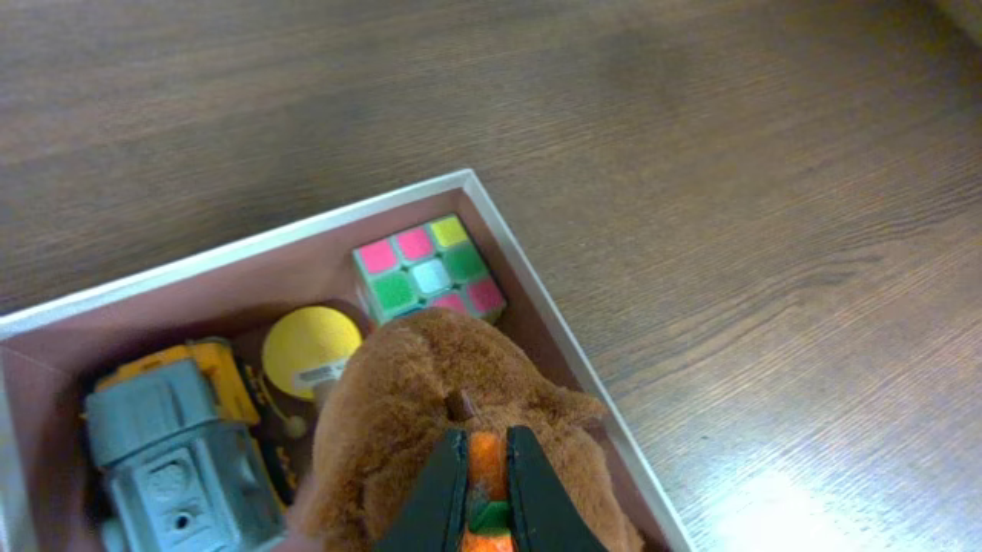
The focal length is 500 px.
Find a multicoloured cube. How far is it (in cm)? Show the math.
Location: (424, 270)
Endpoints: (370, 305), (484, 262)
Size in pixels = √((484 - 370)² + (305 - 262)²) = 122 px
Actual size ≈ 5.8 cm
Distance = focal length × actual size / size in pixels = 500 × 5.8 / 122 = 23.8 cm
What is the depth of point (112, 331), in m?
0.194
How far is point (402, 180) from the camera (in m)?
0.327
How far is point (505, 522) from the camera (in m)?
0.078
